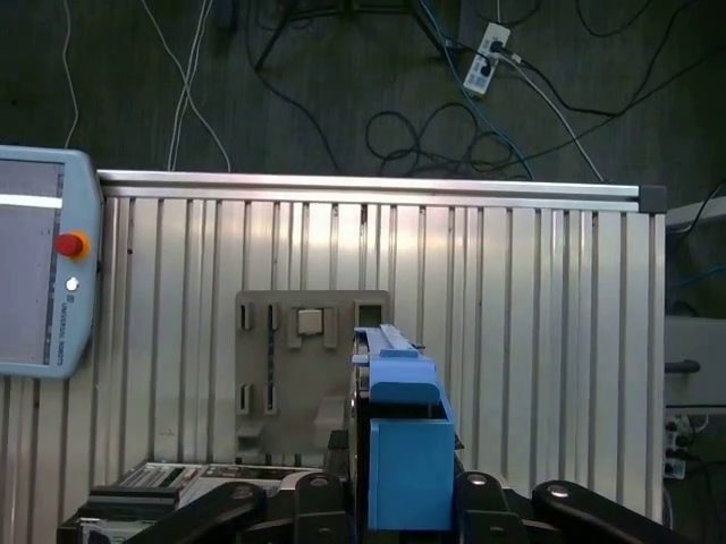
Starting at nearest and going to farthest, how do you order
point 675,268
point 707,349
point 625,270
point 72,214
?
1. point 72,214
2. point 625,270
3. point 707,349
4. point 675,268

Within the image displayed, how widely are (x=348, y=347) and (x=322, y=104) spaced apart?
110.3 centimetres

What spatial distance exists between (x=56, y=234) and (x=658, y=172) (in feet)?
5.499

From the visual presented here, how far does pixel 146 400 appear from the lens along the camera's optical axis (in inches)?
23.94

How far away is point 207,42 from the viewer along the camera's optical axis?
1485mm

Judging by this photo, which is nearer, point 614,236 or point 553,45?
point 614,236

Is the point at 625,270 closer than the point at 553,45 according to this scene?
Yes

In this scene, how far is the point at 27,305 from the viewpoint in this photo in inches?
22.66

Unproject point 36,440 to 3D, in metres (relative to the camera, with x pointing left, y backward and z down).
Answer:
(0.440, -0.606, 0.222)

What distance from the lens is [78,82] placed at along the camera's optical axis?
1483 millimetres

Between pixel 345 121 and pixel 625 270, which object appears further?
pixel 345 121

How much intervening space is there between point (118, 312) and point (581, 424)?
651mm

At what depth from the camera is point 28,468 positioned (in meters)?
0.604

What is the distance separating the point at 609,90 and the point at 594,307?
1.207 m

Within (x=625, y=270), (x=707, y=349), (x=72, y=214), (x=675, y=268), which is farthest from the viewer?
(x=675, y=268)

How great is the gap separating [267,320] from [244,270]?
8.3 cm

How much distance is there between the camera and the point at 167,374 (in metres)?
0.609

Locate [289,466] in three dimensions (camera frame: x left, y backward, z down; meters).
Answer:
(0.095, -0.602, 0.254)

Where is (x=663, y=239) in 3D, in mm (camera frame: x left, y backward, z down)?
(-421, -620, -52)

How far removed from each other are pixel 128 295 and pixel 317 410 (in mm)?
302

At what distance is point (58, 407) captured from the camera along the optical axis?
607 mm

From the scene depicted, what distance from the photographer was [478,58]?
4.778 ft

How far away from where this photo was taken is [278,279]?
61.5 cm
